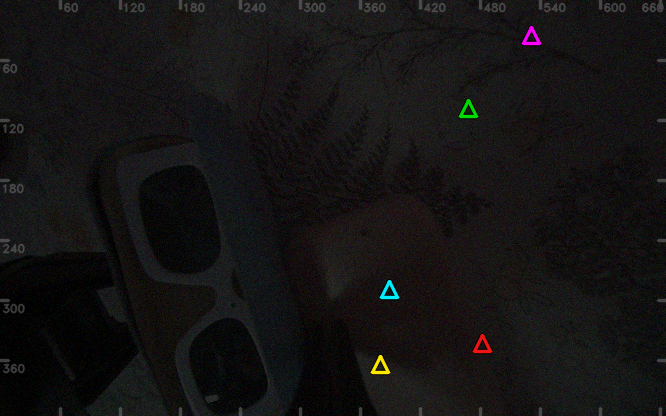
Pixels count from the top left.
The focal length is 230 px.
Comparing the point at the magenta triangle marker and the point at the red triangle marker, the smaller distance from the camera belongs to the point at the magenta triangle marker.
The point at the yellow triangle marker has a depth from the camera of 9.4 centimeters.
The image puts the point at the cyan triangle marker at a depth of 9.0 centimeters.
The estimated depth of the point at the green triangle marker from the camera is 9.6 centimeters.
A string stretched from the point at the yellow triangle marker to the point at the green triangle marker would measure 10.3 centimeters.
